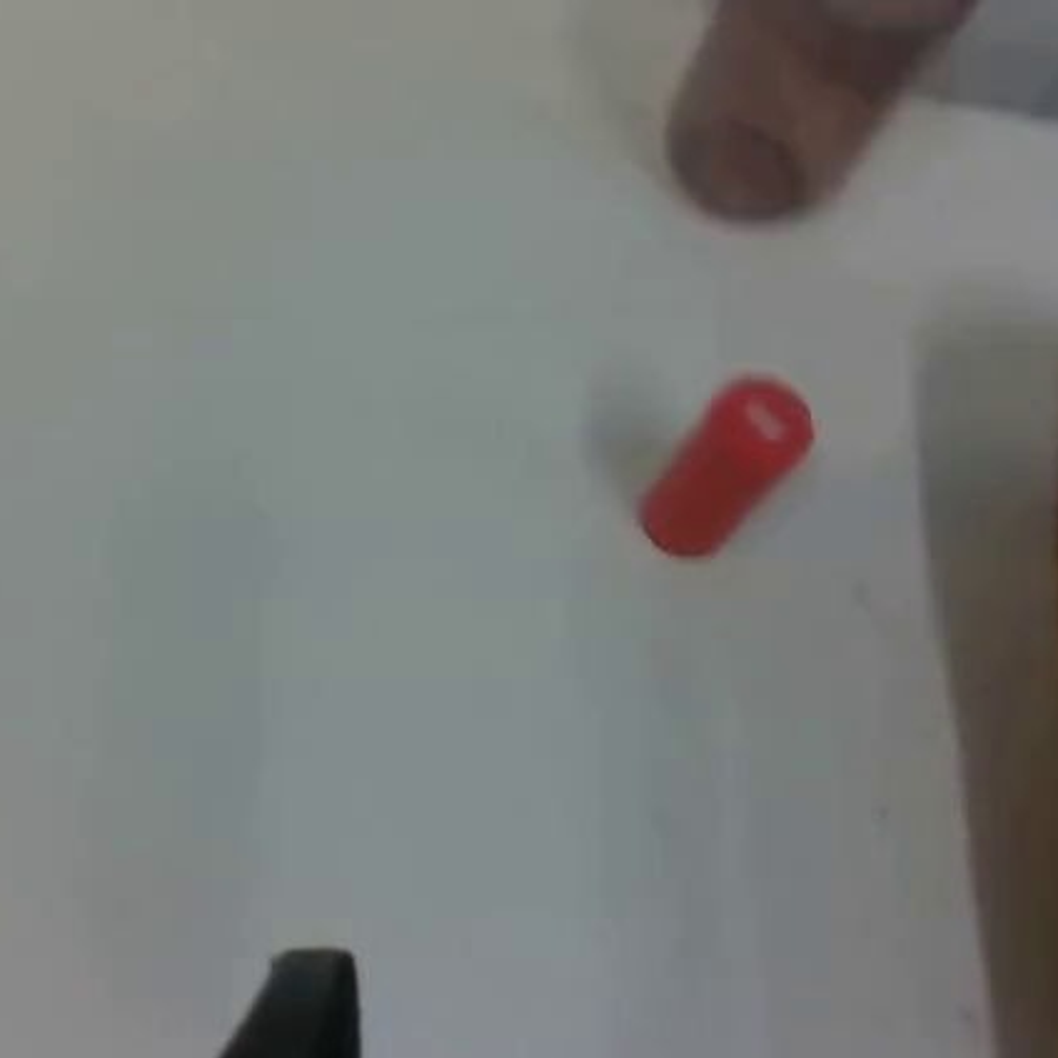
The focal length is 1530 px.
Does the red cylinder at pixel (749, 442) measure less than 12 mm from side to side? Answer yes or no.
No.

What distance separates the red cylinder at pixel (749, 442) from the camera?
Roughly 423 mm.

